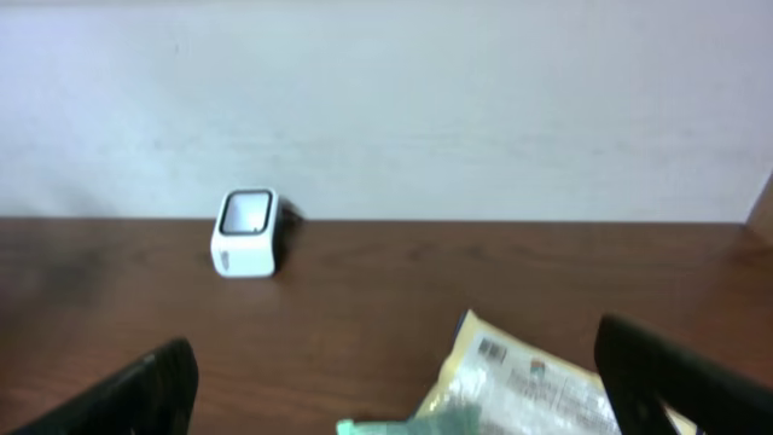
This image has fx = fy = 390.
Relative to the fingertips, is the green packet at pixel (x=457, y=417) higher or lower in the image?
lower
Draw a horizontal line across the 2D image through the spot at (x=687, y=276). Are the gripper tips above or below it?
below
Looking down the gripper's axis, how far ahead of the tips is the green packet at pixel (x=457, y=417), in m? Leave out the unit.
0.170
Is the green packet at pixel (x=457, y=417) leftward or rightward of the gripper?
right
